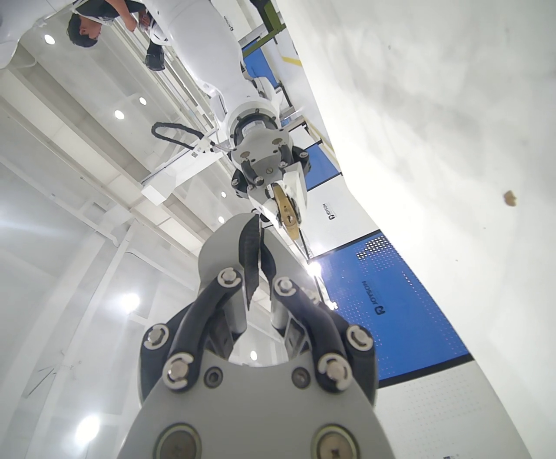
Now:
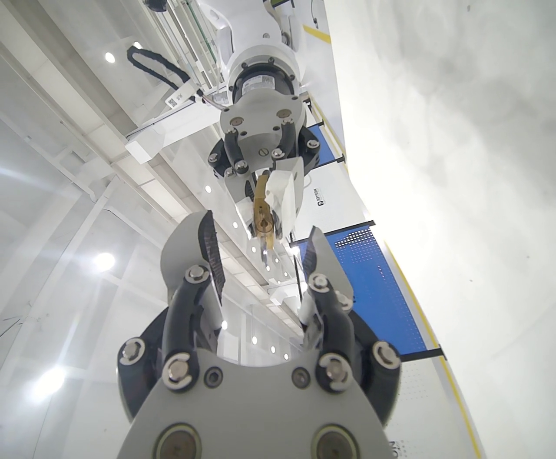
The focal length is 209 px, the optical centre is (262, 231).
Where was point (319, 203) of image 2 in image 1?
[331, 217]
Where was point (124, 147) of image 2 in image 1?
[140, 192]
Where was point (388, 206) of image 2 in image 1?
[381, 208]
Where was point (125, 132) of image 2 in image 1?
[140, 179]
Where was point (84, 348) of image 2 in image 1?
[117, 391]
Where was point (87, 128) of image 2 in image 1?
[105, 180]
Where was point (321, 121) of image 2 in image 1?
[319, 140]
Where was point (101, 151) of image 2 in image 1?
[120, 200]
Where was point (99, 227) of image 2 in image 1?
[123, 270]
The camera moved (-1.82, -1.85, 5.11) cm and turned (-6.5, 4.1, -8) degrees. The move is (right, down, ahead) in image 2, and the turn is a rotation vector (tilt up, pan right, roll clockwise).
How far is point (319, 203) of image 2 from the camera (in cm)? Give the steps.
Same point in image 1: (331, 217)
Lens distortion: small
With the camera's turn undone = (331, 217) rotated by (6.5, -4.1, 8) degrees = (318, 202)
Shift in x = 318 − 319 = -1 px, too small to triangulate
Depth by eye ≈ 310.5 cm
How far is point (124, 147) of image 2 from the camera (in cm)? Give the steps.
Same point in image 1: (140, 192)
Lens distortion: too large to triangulate
Depth by eye ≈ 305.2 cm
